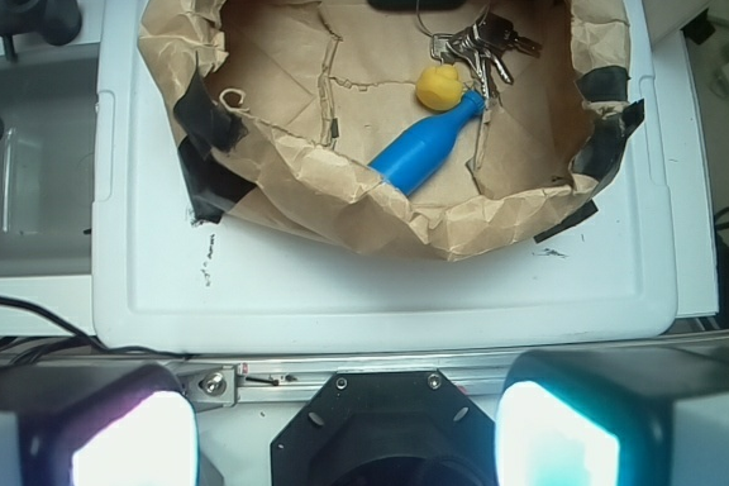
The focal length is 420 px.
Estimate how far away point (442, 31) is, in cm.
30.1
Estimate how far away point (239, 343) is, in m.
0.288
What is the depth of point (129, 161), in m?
0.302
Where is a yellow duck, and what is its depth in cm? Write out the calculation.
Location: (439, 85)
Opposite edges: (415, 88), (465, 88)
Size in pixels = 465 - 415 = 50 px
True size ~ 3.3 cm
Distance from the camera = focal length * true size / size in pixels = 420 * 3.3 / 50 = 27.7 cm
